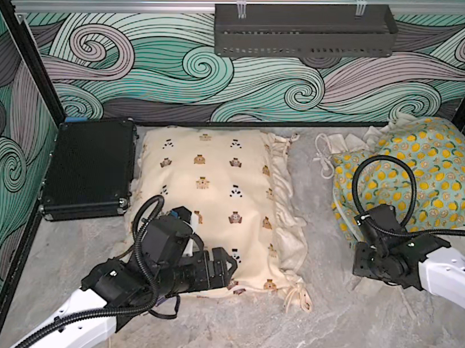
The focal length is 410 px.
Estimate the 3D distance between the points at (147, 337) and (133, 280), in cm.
34.9
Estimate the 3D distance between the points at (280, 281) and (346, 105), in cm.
60.2
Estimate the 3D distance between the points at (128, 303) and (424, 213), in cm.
70.7
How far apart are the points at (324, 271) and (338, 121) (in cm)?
51.1
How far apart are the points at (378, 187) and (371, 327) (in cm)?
35.2
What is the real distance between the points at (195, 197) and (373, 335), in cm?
47.2
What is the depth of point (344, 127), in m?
1.24
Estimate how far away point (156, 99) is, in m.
1.23
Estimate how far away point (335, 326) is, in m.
0.86
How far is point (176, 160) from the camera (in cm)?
98.9
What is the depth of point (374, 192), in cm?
105.0
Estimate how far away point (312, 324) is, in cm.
86.2
